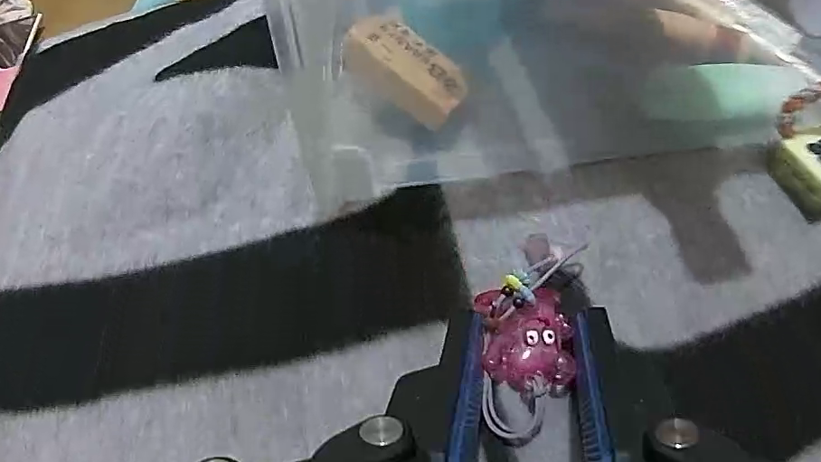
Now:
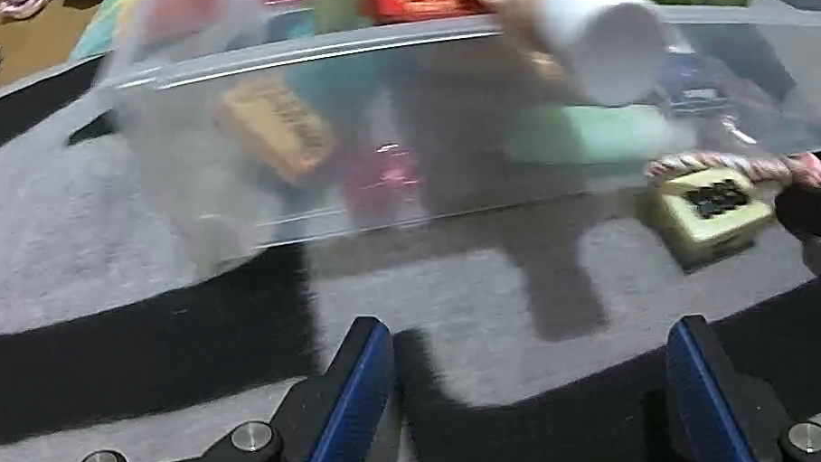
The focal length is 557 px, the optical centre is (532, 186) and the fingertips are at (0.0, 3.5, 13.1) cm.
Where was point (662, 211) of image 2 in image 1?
[786, 165]
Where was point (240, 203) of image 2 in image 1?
[372, 139]
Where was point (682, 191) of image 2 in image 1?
[805, 143]
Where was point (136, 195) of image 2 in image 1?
[241, 134]
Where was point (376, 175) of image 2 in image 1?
[510, 121]
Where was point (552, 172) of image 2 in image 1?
[683, 127]
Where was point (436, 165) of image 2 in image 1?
[571, 114]
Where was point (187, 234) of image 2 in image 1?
[314, 169]
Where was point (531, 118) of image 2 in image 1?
[661, 75]
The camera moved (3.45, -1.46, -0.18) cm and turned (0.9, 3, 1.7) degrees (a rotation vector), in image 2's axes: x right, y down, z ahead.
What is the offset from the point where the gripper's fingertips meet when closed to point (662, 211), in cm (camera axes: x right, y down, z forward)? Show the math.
In image 1: (786, 165)
Lens distortion: too large to triangulate
Estimated depth ~ 17.5 cm
Right of the camera = (x - centre x) * depth / focal length = (662 - 532) * 17.5 / 557 = 4.1 cm
Down from the camera = (y - centre y) * depth / focal length = (211 - 186) * 17.5 / 557 = 0.8 cm
Offset = (right, down, depth) - fingertips = (4.1, 0.8, 17.5) - (0.0, 3.5, 13.1) = (4.1, -2.7, 4.4) cm
Is that point where the fingertips would close? no
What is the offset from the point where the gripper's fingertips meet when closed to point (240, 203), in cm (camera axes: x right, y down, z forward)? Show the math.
In image 1: (372, 139)
Lens distortion: too large to triangulate
Estimated depth ~ 13.6 cm
Right of the camera ~ -7.9 cm
Down from the camera ~ 0.5 cm
Offset = (right, down, depth) - fingertips = (-7.9, 0.5, 13.6) - (0.0, 3.5, 13.1) = (-7.9, -3.0, 0.5) cm
Is that point where the fingertips would close? no
